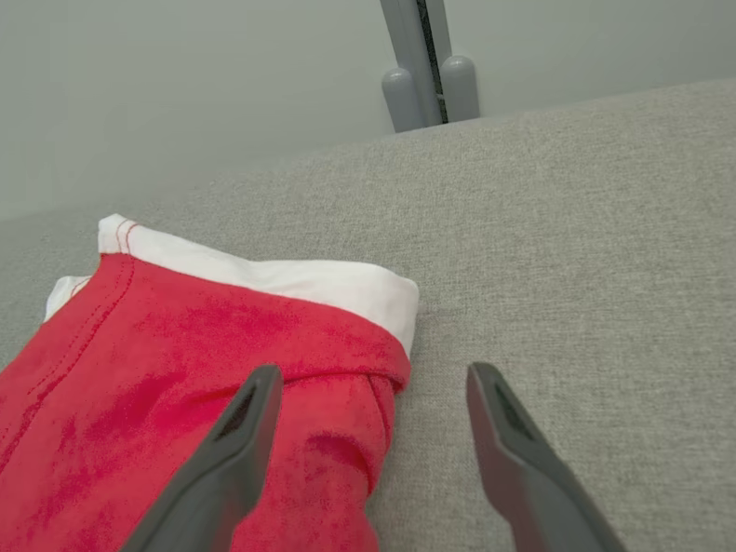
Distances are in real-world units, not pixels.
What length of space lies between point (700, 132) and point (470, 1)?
367mm

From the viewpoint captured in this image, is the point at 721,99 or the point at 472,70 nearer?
the point at 721,99

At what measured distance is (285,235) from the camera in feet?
0.84

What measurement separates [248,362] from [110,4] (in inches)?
23.56

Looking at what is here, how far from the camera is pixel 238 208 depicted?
29.2 cm

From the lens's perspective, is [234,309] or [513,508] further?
[234,309]

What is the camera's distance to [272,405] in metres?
0.09

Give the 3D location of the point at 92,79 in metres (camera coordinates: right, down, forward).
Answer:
(-0.381, -0.271, 0.633)

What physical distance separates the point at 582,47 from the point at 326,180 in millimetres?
407

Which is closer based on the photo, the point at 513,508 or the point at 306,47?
the point at 513,508

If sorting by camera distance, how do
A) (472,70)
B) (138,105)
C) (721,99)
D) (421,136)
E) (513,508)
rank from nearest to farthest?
(513,508), (721,99), (421,136), (472,70), (138,105)

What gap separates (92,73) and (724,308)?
0.74 m

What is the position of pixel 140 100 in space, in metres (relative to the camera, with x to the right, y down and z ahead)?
(-0.322, -0.248, 0.653)

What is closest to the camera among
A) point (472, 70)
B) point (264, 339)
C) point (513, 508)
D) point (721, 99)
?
point (513, 508)

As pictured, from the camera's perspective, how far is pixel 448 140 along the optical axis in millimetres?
280

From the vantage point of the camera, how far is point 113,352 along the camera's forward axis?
0.16m

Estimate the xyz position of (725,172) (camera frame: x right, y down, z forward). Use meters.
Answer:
(0.154, -0.044, 0.197)

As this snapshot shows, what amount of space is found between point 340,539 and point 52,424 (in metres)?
0.10

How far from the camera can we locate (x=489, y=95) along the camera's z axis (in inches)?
23.04

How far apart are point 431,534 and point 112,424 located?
0.11m

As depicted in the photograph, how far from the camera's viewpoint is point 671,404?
0.14 meters

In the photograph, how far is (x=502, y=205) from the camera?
221 millimetres

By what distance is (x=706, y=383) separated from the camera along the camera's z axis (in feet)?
0.46
